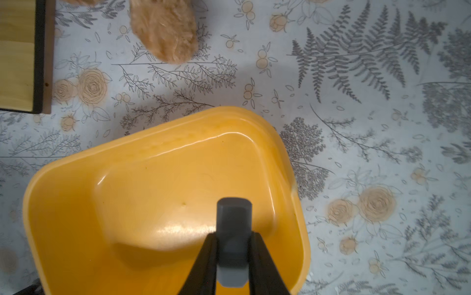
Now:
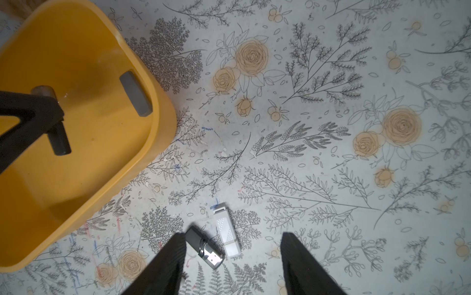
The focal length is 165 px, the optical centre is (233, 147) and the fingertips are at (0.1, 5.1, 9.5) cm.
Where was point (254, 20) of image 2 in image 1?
[396, 169]
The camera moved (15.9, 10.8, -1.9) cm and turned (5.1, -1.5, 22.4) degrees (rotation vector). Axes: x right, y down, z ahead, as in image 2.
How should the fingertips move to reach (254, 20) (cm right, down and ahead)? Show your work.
Same point in image 1: (396, 169)
Lens distortion: small
Corrected for the turn = (396, 169) rotated by (-5.1, 1.5, -22.4) degrees = (403, 118)
Shift in x = 403 - 254 = 149 px
Pixels from centre = 403 - 233 = 170 px
Depth = (focal length * move right - pixels from centre * move ahead) / shift = (165 * 15.9 - 170 * (-1.9)) / 149 = (2623.5 - (-323)) / 149 = 2946.5 / 149 = 19.8 cm
Right of the camera ≈ 2.5 cm
Down from the camera ≈ -14.2 cm
From the fingertips = (right, down, depth) - fingertips = (2.5, -14.2, 19.8) - (0.1, 5.1, 9.5) = (2.4, -19.3, 10.3) cm
Would the fingertips close on that exact spot? no
